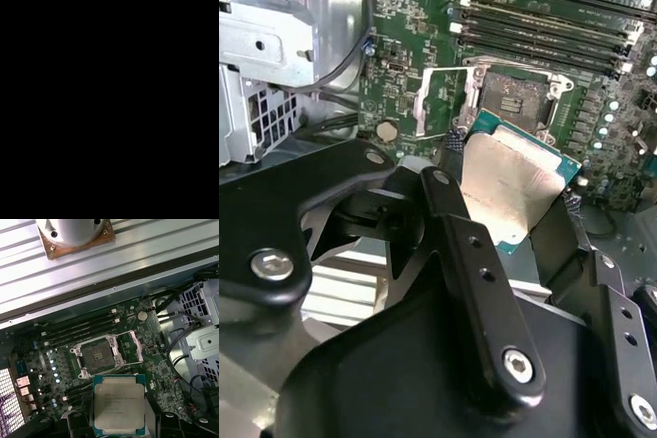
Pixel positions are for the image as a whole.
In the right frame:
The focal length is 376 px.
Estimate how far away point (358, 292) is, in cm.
52.9
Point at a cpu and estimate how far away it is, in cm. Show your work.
Position in the image: (509, 183)
Endpoints: (464, 160), (547, 211)
Apparent size = √((547 − 464)² + (211 − 160)²) = 97 px
Real size ≈ 3.8 cm
Depth = focal length × real size ÷ apparent size = 376 × 3.8 ÷ 97 = 14.7 cm
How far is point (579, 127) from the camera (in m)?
0.357
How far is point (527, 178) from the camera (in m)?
0.145
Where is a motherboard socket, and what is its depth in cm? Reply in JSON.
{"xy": [512, 102], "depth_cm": 35.1}
